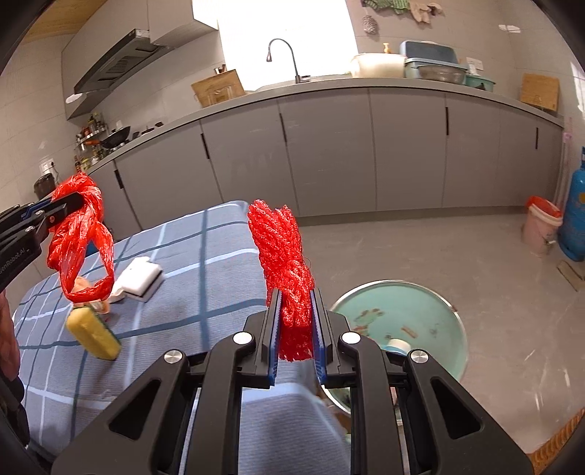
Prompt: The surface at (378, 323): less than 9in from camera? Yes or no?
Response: no

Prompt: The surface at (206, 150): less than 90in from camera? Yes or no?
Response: yes

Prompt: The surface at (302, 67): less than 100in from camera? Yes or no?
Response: yes

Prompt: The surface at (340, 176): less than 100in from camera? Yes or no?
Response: yes

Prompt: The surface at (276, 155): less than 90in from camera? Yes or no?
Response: yes

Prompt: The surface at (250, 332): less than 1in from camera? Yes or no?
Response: no

